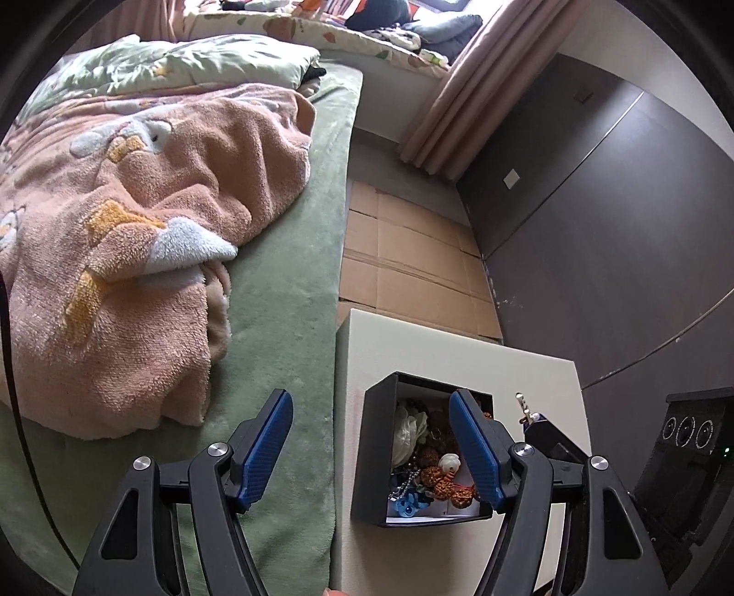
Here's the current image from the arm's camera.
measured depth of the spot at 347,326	282 millimeters
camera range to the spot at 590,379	645 millimeters
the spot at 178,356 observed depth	149 millimeters
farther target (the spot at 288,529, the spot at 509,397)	the spot at 509,397
